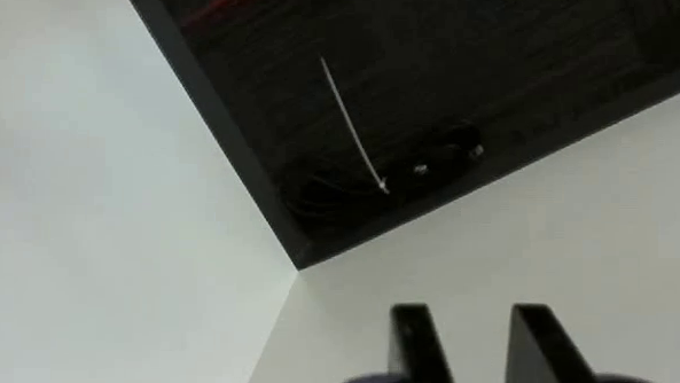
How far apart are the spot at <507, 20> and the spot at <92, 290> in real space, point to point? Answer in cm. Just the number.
68.2
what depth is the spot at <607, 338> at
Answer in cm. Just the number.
67.3
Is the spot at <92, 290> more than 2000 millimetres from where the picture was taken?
nope
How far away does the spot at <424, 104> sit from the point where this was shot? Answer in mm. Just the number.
1191
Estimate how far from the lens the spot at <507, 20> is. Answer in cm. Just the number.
115.3
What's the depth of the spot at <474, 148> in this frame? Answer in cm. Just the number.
118.3
